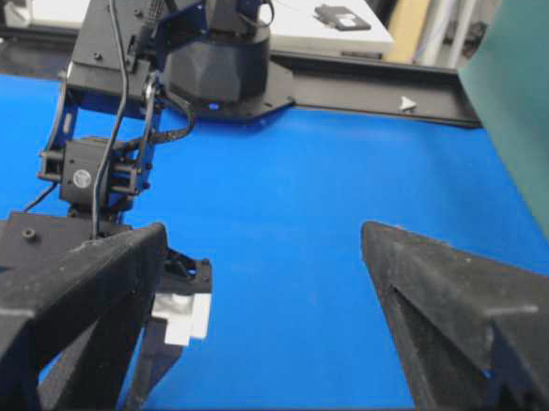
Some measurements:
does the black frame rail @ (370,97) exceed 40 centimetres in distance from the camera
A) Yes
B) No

A

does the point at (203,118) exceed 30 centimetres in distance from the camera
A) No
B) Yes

B

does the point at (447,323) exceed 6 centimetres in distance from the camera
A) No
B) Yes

B

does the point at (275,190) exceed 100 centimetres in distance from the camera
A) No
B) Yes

A

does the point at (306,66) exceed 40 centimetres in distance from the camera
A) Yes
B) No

A

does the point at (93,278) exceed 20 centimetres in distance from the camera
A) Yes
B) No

B

